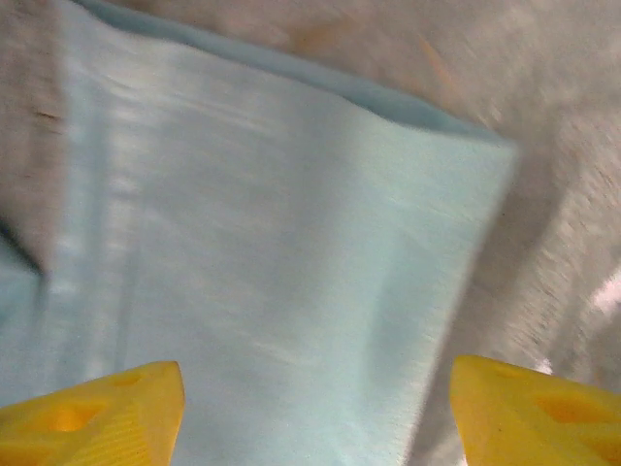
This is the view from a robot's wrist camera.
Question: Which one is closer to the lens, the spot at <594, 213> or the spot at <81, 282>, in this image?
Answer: the spot at <594, 213>

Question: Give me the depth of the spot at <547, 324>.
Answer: about 13.5 centimetres

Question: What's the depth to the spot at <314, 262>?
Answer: about 16.4 centimetres

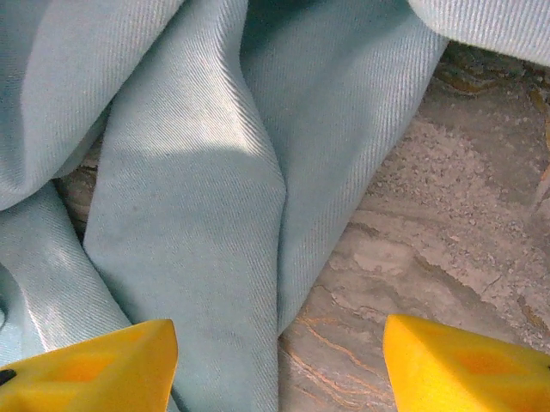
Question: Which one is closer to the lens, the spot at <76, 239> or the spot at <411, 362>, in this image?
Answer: the spot at <411, 362>

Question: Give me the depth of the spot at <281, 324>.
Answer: about 15.5 centimetres

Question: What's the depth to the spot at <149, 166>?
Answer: about 16.3 centimetres

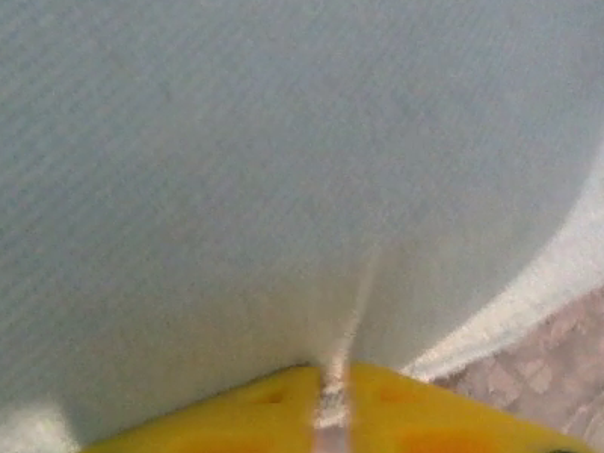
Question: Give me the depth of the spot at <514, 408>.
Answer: about 21.4 centimetres

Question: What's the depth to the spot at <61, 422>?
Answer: about 7.8 centimetres

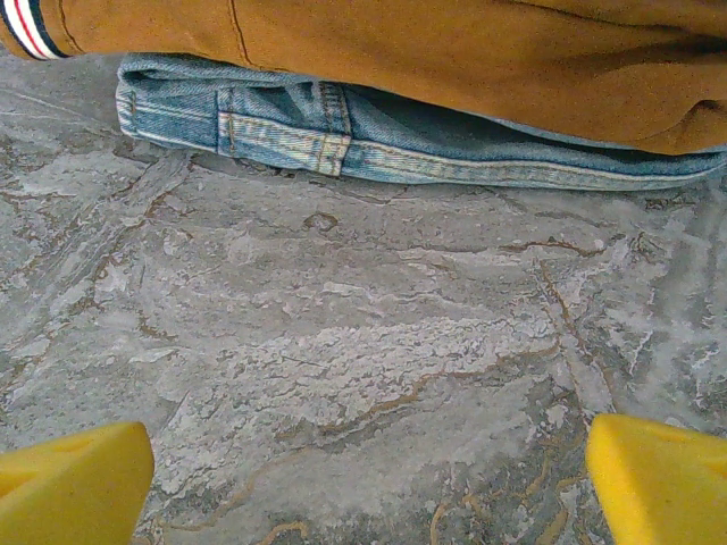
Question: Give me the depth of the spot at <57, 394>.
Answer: about 14.7 centimetres

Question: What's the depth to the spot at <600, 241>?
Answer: about 19.6 centimetres

